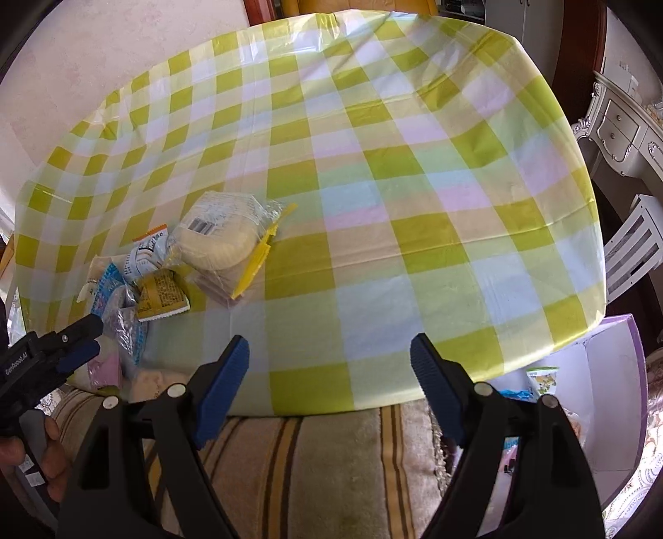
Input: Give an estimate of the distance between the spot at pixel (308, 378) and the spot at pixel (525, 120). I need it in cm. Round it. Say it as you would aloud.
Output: thirty-three centimetres
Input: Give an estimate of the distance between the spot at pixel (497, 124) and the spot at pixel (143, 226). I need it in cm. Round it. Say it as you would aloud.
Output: forty-six centimetres
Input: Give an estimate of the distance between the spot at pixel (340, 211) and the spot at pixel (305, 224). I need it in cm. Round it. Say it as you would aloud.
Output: four centimetres
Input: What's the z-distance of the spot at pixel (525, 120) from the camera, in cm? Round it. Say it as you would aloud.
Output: eighteen centimetres
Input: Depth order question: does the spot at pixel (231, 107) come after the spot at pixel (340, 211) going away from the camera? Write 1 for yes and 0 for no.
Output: 1
